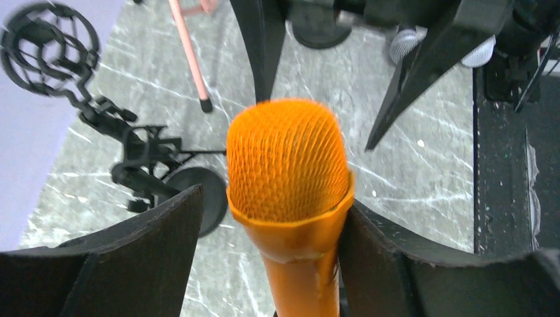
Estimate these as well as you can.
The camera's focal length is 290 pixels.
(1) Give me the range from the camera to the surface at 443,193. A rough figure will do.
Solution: 40 cm.
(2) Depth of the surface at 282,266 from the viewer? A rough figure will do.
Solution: 12 cm.
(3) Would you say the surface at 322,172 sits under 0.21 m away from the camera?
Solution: Yes.
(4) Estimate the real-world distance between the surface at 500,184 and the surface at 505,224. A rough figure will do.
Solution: 6 cm.
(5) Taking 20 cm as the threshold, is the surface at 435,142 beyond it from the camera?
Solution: Yes.
